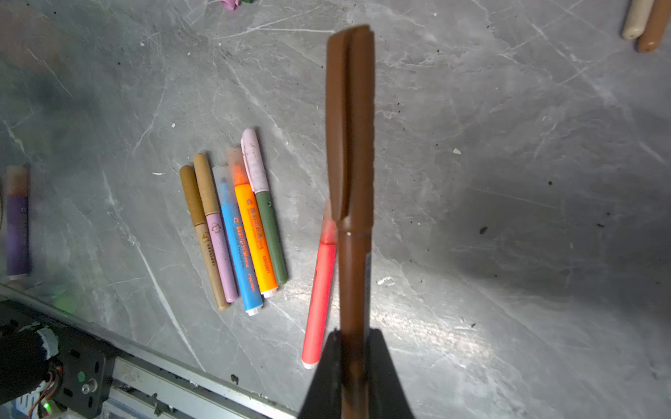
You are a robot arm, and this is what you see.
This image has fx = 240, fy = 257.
How much is the distance from the point at (215,218) to the brown pen at pixel (352,280) in cm?
=> 20.5cm
How much is the distance from the point at (350,267) to the point at (368,355) in cm?
=> 3.0cm
How much is the distance from the point at (591,218) to the point at (299,87) in cm?
=> 25.0cm
How much is the distance from the point at (550,397) to the point at (629,326) in cm?
=> 6.9cm
Depth ordering question: the point at (299,87) in front of the point at (350,267) relative to the camera?
=> No
Is the point at (215,218) farther from the camera than the brown pen at pixel (352,280), or is it the other way around?
=> The point at (215,218)
